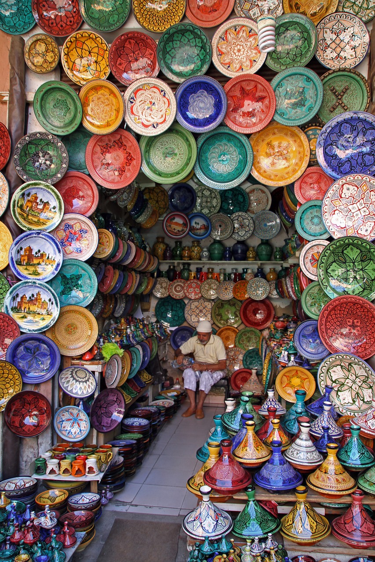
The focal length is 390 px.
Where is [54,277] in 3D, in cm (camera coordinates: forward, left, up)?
(287, 97, 2)

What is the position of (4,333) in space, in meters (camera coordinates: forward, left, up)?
(2.74, 1.28, -0.36)

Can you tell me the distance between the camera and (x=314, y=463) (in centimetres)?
197

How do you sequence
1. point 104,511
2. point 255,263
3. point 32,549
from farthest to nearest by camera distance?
point 255,263 > point 104,511 > point 32,549

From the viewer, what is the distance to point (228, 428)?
94.0 inches

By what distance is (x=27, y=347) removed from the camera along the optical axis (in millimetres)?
2736

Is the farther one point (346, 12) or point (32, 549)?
point (346, 12)

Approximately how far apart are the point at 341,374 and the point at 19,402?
7.21ft

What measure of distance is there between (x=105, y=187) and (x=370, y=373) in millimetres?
2321

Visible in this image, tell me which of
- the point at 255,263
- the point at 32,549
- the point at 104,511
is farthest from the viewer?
the point at 255,263

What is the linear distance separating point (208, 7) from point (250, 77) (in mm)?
553

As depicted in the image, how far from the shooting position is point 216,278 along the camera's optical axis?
5250 mm

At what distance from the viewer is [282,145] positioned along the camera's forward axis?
112 inches

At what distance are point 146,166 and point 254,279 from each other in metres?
2.54

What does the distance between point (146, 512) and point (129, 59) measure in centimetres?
303

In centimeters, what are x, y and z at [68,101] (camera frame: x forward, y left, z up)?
(280, 85, 128)

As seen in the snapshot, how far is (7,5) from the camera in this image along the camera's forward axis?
2.83m

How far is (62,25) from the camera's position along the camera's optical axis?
2.79 meters

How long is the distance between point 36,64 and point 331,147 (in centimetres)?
217

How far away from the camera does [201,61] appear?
2740mm

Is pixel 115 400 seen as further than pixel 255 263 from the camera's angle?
No

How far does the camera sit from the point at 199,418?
4160mm
